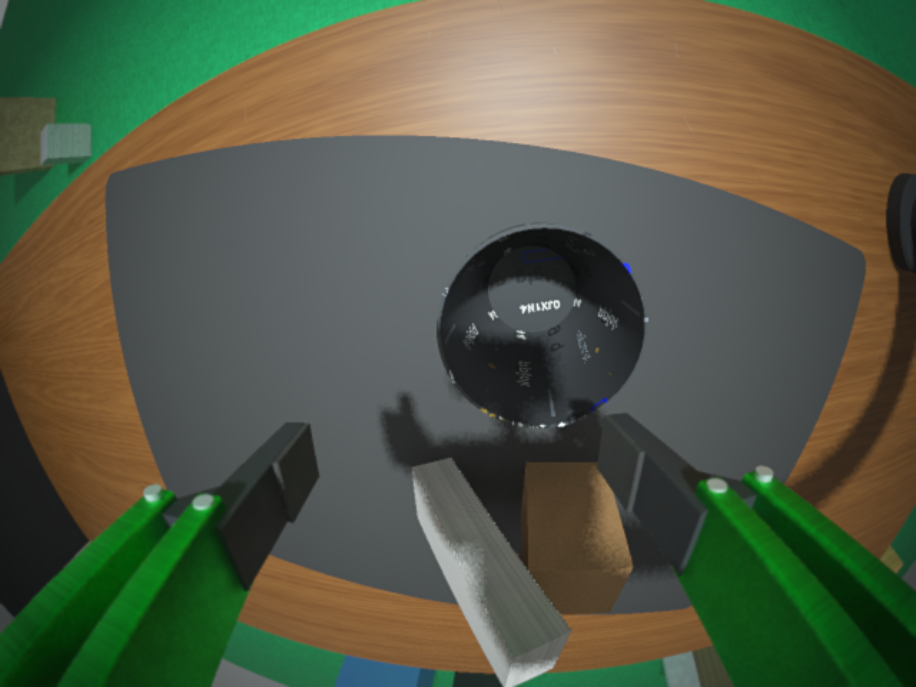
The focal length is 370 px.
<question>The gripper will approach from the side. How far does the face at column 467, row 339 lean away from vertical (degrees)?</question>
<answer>7</answer>
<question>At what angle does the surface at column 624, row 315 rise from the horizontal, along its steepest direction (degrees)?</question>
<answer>87</answer>
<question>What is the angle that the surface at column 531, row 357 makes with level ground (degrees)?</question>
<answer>74</answer>
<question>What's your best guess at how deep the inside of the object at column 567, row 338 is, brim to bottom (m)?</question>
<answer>0.08</answer>
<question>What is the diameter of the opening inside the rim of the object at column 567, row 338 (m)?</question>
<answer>0.08</answer>
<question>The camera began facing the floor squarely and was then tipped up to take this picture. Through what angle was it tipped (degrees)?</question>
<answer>22</answer>
